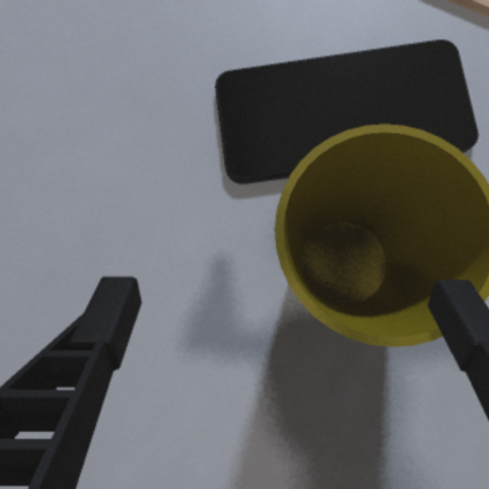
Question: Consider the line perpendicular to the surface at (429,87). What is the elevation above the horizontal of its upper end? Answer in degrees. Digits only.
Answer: 90

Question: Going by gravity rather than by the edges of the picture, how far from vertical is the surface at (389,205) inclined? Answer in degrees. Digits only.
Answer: 7

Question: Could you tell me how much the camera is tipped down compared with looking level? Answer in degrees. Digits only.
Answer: 79

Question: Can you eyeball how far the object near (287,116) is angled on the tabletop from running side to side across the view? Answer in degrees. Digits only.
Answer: 7

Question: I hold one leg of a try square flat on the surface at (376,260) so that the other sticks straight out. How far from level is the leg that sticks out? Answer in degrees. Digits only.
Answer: 89

